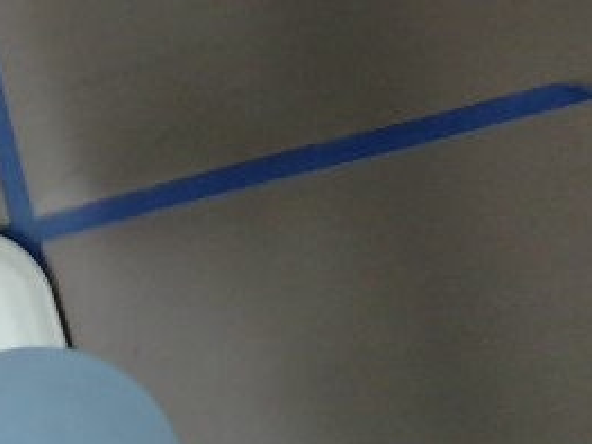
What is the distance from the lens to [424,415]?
1.472 feet

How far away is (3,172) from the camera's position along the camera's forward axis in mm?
409

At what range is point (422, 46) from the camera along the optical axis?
0.434 m

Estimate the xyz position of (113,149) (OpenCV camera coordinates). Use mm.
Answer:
(-74, -29, 419)

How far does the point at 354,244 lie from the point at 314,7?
0.097 meters

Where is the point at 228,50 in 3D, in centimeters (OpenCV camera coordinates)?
(-2.7, -6.8, 42.2)

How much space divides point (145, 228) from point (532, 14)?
177 millimetres

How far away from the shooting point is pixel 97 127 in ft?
1.368

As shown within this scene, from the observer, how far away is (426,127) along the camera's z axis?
430mm

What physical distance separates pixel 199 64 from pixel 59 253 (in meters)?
0.095

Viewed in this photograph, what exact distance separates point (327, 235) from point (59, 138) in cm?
11.6

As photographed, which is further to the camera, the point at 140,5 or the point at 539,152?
the point at 539,152

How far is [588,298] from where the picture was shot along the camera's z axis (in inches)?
17.83

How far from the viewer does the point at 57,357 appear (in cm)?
19.5

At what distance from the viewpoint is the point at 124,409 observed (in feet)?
0.606

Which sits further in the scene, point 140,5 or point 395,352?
point 395,352

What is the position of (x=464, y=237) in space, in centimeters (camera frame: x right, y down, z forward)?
(6.9, 0.7, 44.3)

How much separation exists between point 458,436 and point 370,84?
6.01 inches

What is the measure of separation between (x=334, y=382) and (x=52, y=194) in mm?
141

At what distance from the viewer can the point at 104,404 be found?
0.180 metres
